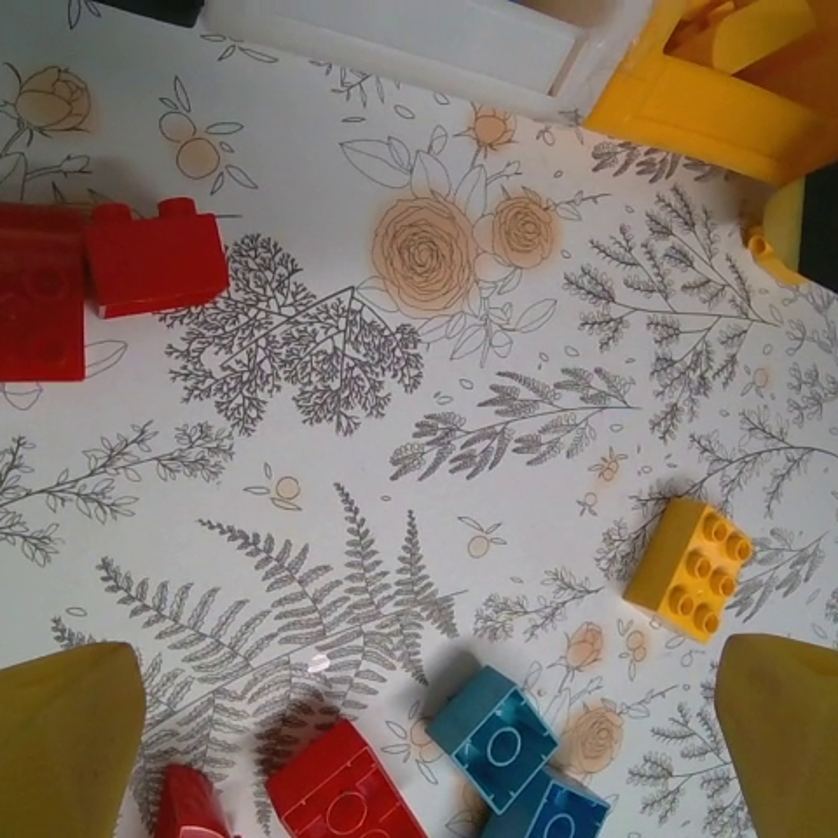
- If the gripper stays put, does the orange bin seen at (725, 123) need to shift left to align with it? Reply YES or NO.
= YES
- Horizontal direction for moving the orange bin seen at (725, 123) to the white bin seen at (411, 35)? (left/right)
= left
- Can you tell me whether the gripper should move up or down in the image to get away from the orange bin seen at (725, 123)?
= down
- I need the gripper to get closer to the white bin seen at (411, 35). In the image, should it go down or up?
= up
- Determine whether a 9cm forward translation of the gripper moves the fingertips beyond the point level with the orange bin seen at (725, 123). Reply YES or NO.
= NO
